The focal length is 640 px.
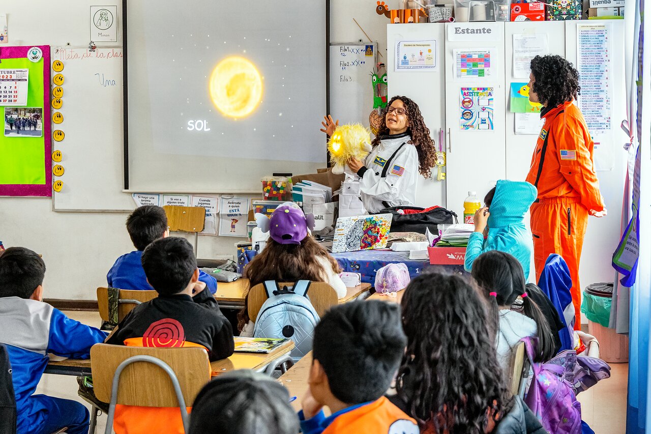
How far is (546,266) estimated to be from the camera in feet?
7.77

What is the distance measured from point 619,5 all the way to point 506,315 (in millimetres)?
3571

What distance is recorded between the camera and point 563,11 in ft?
15.0

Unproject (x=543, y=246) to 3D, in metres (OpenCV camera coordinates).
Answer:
(1.22, 0.16, 3.57)

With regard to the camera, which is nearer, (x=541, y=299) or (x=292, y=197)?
(x=541, y=299)

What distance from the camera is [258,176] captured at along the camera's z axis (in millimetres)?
5328

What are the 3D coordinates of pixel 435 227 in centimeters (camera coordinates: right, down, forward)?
(67, 6, 394)

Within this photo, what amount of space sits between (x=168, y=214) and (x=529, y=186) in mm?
3469

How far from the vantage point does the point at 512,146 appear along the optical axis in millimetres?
4574

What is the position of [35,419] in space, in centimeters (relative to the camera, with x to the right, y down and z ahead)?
(-95, 66, 210)

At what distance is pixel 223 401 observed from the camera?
2.34 ft

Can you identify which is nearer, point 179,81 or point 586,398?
point 586,398

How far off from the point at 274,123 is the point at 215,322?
347cm

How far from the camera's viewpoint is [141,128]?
5.39 meters

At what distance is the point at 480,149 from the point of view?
4598 millimetres

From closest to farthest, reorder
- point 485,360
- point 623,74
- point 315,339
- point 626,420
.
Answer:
point 315,339, point 485,360, point 626,420, point 623,74

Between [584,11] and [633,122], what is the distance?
140 cm

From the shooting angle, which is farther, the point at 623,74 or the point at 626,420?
the point at 623,74

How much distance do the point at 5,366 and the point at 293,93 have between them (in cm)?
369

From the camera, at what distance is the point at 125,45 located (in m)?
5.31

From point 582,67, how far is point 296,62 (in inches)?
84.9

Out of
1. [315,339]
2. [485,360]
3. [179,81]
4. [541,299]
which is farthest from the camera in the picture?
[179,81]

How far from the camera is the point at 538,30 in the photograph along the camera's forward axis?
4.50 meters
